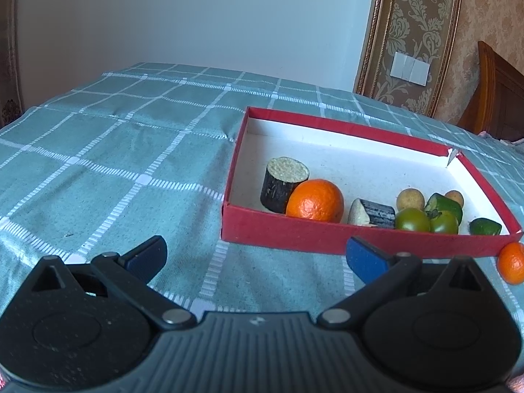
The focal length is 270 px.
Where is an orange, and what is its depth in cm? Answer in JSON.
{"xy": [318, 200], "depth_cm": 17.1}
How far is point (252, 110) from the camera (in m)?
0.315
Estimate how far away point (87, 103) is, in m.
0.352
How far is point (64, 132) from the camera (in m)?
0.272
